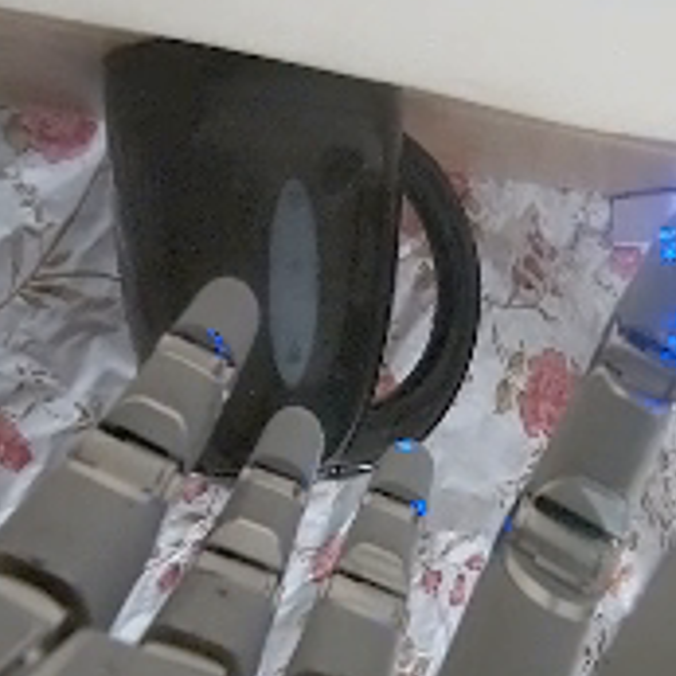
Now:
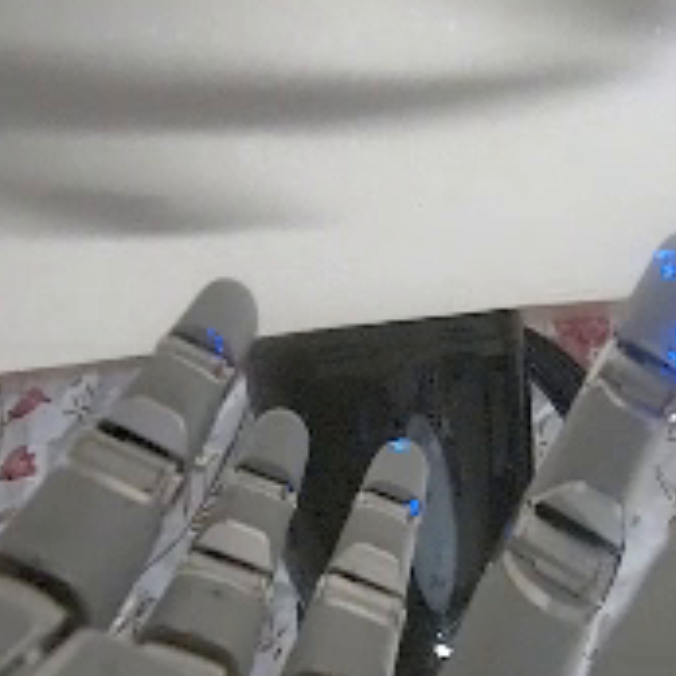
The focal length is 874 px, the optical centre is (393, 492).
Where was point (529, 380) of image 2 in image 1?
[403, 195]
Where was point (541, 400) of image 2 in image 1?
[411, 223]
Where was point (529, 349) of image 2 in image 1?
[405, 157]
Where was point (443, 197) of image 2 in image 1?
out of view
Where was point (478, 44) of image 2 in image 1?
out of view
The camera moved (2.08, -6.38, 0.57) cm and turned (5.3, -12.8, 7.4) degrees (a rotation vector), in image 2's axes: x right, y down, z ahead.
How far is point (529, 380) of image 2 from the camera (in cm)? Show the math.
Match in image 1: (403, 195)
Lens distortion: small, but non-square pixels can throw off triangulation
Estimated depth ≈ 50.2 cm
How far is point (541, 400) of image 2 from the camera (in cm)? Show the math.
Match in image 1: (411, 223)
Lens distortion: small, but non-square pixels can throw off triangulation
Estimated depth ≈ 52.0 cm
